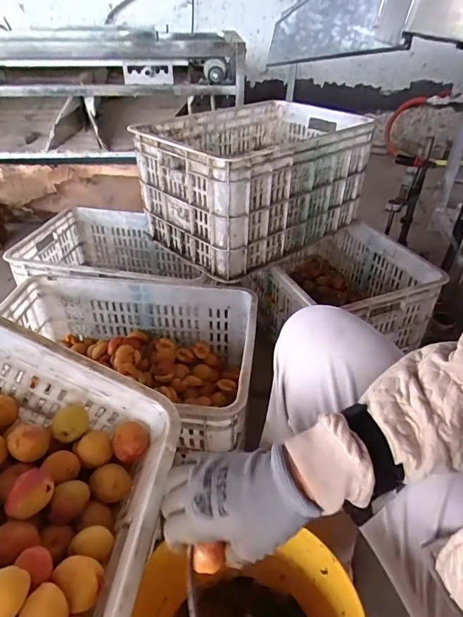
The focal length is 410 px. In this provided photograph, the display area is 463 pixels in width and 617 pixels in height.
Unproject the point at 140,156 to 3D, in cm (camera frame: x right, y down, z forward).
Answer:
(-21.3, -35.5, 96.0)

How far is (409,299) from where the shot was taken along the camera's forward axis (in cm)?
94.2

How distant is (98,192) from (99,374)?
4.639 ft

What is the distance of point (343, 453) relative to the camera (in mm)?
338

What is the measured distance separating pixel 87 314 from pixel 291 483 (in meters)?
0.774

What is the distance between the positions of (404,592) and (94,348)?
29.62 inches

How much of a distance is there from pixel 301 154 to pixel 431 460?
72.4cm

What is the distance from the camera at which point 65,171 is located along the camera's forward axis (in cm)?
165.5

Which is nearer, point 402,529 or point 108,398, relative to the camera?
point 402,529

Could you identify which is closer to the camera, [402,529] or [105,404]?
[402,529]

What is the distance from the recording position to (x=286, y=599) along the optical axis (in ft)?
2.003

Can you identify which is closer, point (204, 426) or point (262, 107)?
point (204, 426)

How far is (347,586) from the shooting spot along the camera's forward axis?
1.553 ft

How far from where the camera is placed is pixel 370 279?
1277mm

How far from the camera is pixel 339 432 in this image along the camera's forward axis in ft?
1.126

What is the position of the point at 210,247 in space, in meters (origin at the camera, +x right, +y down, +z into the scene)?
(-0.047, -0.135, 0.899)

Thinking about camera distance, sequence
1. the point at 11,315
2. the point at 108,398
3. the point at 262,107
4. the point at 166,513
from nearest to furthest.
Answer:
1. the point at 166,513
2. the point at 108,398
3. the point at 11,315
4. the point at 262,107

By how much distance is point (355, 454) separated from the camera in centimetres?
33.0

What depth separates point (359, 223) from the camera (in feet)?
4.029

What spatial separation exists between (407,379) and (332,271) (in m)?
1.087

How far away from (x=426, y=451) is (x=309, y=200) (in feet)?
2.606

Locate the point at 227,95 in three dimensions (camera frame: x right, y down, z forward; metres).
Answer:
(-0.015, -0.825, 1.591)

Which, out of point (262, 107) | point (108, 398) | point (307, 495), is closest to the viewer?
point (307, 495)
